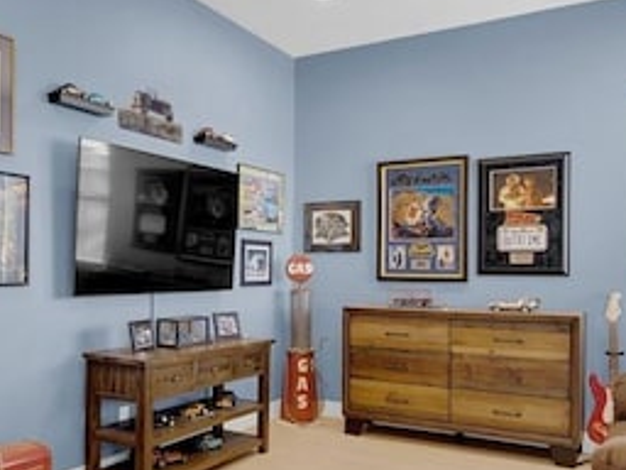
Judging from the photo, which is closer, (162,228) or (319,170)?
(162,228)

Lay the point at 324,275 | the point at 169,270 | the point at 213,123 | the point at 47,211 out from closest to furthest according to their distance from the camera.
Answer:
the point at 47,211, the point at 169,270, the point at 213,123, the point at 324,275

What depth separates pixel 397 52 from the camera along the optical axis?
5.17 meters

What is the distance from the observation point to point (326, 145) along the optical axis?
541 centimetres

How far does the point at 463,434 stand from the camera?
4.53 meters

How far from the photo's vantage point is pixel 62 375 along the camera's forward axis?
3.25m

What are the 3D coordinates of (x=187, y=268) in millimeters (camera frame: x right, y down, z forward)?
(-818, 225, 3971)

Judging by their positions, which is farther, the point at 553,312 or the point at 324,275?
the point at 324,275

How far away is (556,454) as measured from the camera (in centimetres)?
399

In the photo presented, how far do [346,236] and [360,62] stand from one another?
142 centimetres

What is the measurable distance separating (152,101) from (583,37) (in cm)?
293

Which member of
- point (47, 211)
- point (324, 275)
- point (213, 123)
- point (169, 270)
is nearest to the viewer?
point (47, 211)

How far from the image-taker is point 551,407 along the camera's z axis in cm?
404

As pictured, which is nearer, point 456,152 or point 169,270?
point 169,270

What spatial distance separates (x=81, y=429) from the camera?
130 inches

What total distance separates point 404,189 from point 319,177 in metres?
0.77

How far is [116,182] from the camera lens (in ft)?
11.3

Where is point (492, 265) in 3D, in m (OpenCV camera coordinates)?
(1.29, 0.25, 4.71)

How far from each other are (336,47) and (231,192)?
1781 millimetres

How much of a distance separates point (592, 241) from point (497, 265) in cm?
64

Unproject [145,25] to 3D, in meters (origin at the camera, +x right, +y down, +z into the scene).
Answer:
(-1.04, -1.26, 3.90)

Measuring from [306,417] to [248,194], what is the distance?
1.81 metres

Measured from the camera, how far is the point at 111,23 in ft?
12.0
